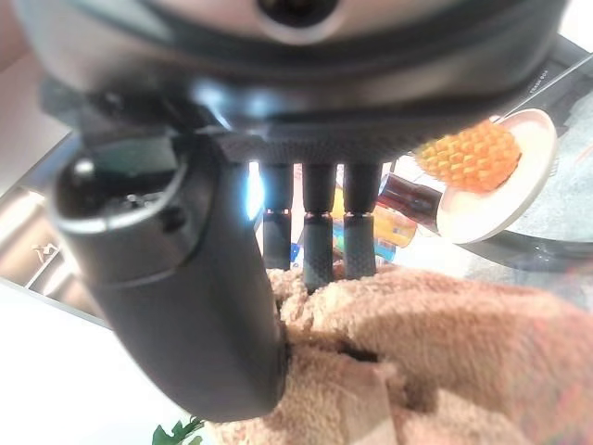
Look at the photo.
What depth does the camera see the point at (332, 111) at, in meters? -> Roughly 0.051 m
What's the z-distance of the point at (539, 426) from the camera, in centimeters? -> Roughly 7.1 cm
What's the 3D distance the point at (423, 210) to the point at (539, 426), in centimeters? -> Roughly 44.7 cm
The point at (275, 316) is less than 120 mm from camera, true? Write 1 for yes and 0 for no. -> 1
